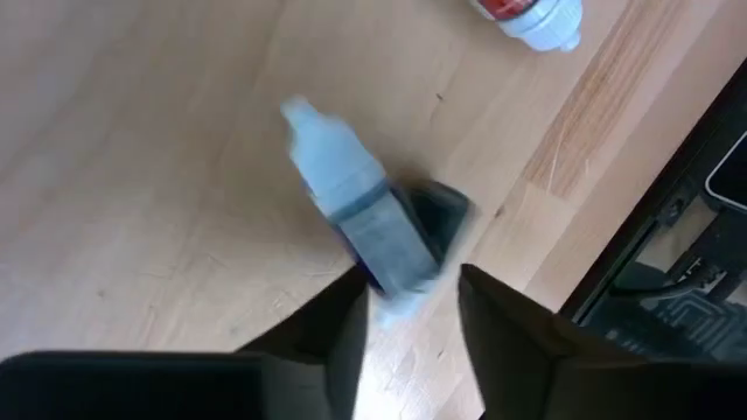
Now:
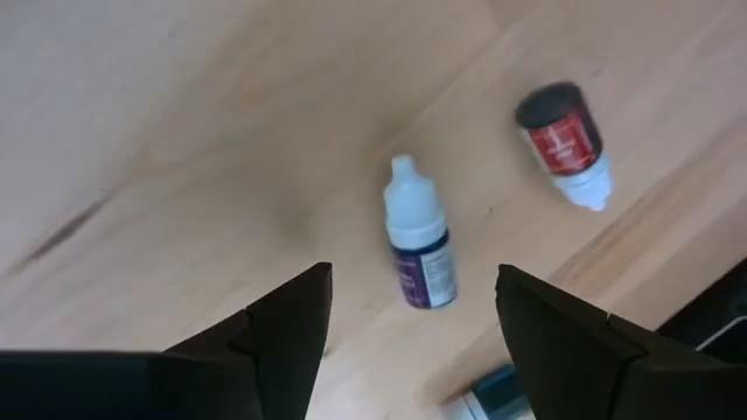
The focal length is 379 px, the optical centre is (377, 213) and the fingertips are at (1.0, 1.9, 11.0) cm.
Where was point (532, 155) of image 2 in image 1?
[468, 4]
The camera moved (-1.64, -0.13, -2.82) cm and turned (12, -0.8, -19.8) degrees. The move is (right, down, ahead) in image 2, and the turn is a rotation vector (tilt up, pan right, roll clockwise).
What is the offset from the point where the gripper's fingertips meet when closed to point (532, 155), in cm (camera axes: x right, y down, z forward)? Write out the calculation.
Match in image 1: (468, 4)
Lens distortion: small
Without the rotation = (468, 4) rotated by (-12, 0.8, 19.8) degrees = (514, 135)
Parallax in y = 135 - 155 = -20 px
Pixels from centre = 135 - 213 = -78 px
Depth = (focal length * move down - pixels from centre * move ahead) / parallax = (379 * (-0.13) - (-78) * (-2.82)) / (-20) = (-49.27 - 219.96) / (-20) = -269.23 / (-20) = 13.5 cm
Right of the camera = (x - centre x) * depth / focal length = (532 - 377) * 13.5 / 379 = 5.5 cm
Down from the camera = (y - centre y) * depth / focal length = (155 - 213) * 13.5 / 379 = -2.1 cm
From the fingertips = (right, down, depth) - fingertips = (5.5, -2.1, 13.5) - (1.0, 1.9, 11.0) = (4.5, -4.0, 2.5) cm
Between the fingers? no
